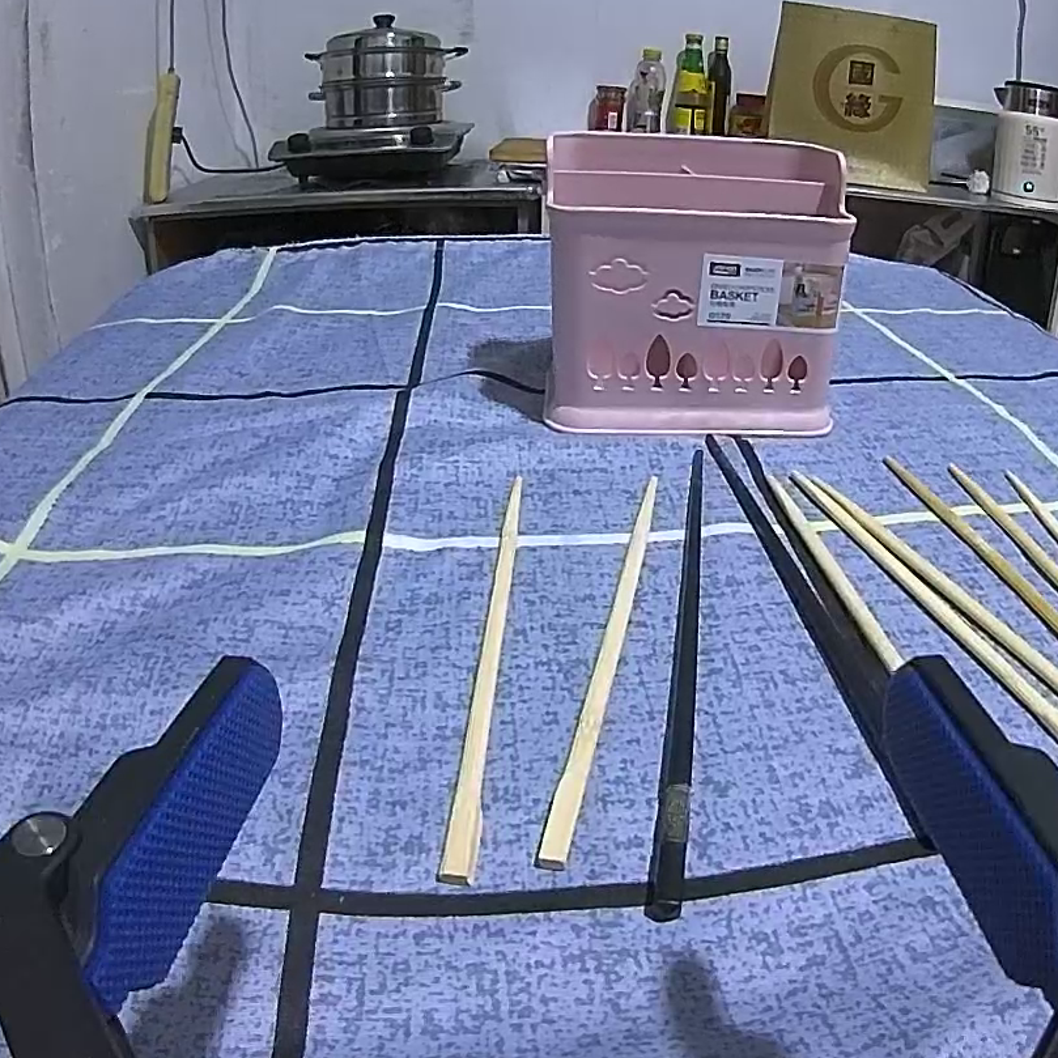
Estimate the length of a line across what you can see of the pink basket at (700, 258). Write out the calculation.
Physical span ≈ 13.7 cm
Opposite edges: (552, 281), (841, 286)
Apparent span = √((841 − 552)² + (286 − 281)²) = 289 px
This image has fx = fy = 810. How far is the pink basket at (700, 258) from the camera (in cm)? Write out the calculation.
Depth = focal length × physical span ÷ apparent span = 810 × 13.7 ÷ 289 = 38.4 cm
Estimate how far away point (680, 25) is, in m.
1.58
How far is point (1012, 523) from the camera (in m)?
0.31
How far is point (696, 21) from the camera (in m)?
1.58
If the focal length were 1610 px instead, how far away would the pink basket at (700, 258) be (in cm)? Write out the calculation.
Depth = focal length × physical span ÷ apparent span = 1610 × 13.7 ÷ 289 = 76.3 cm
